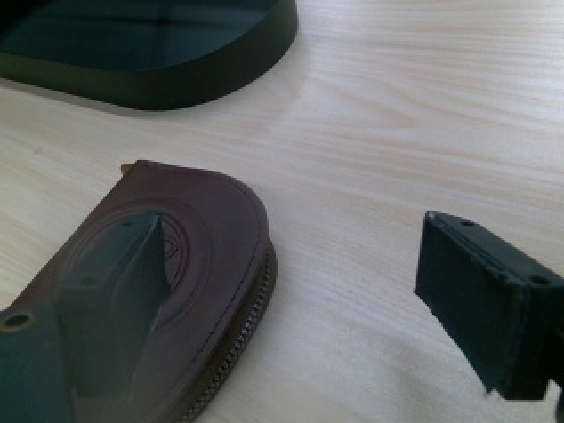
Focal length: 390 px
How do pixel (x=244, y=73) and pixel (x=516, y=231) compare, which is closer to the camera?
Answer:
pixel (x=516, y=231)
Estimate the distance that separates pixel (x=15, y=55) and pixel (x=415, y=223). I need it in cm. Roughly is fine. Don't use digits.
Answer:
twenty-eight centimetres
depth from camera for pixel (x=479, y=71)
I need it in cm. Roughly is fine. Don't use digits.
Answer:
twenty-one centimetres
